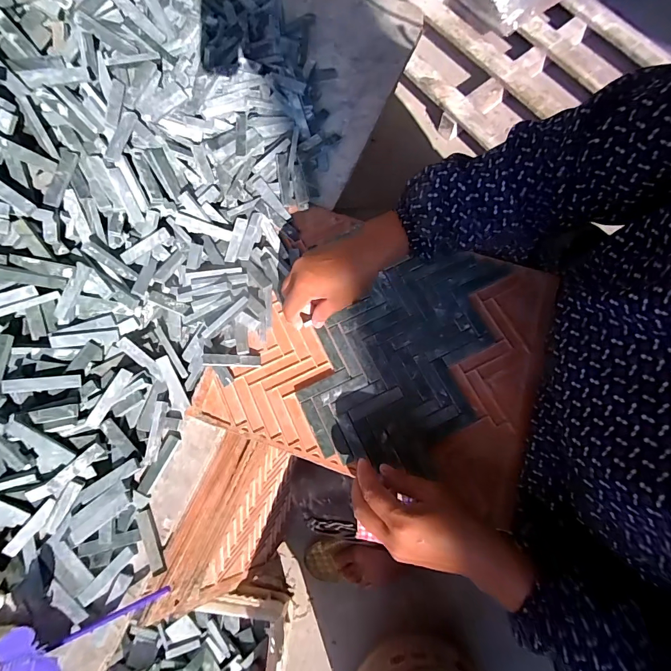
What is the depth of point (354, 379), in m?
0.433
